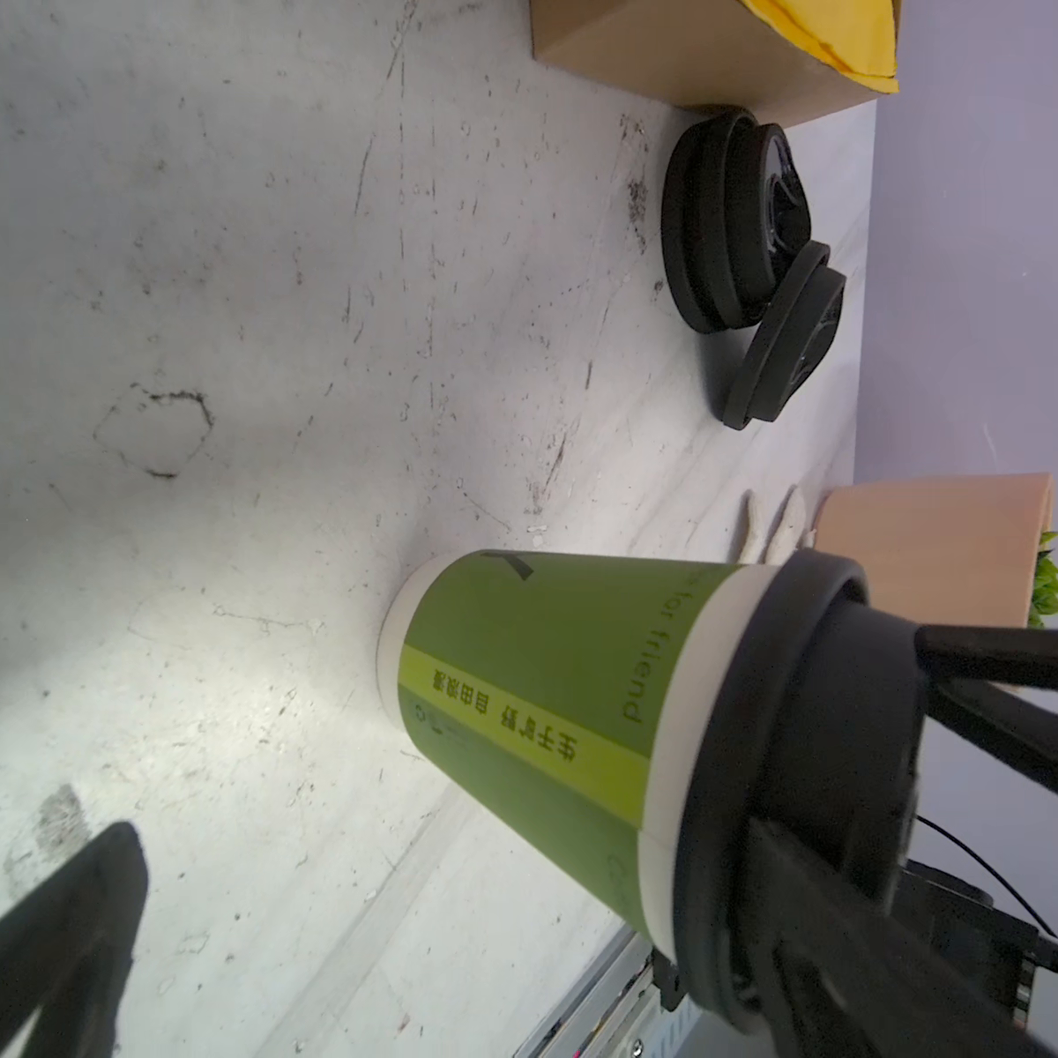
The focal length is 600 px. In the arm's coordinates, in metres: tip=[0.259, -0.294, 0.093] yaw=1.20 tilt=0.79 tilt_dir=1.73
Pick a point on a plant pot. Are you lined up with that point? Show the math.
Plant pot: at (945, 538)
Spot straight below the gripper: (233, 707)
Gap right in the image ≈ 0.429 m
Gap up in the image ≈ 0.011 m
Image right, in the arm's axes = (cos(yaw), sin(yaw)) = (cos(1.20), sin(1.20)) = (0.362, 0.932)
Image up, in the arm's axes = (-sin(yaw), cos(yaw)) = (-0.932, 0.362)
Move = gap right * image right + gap up * image up = 0.429 * (0.362, 0.932) + 0.011 * (-0.932, 0.362) = (0.145, 0.404) m
New position = tip + move = (0.259, -0.294) + (0.145, 0.404) = (0.404, 0.110) m
Length of the move = sqrt(0.145^2 + 0.404^2) = 0.429 m
Lined up (within 0.02 m)? 0.429 >= 0.02, so no
